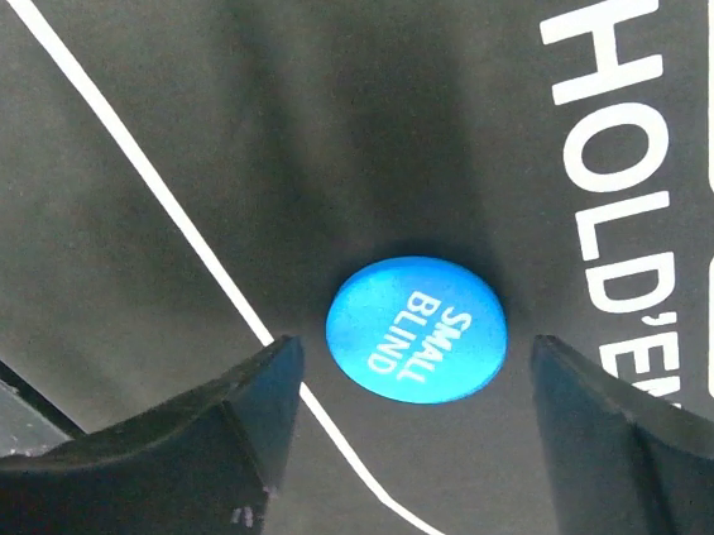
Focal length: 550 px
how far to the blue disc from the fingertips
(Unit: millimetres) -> 5 mm
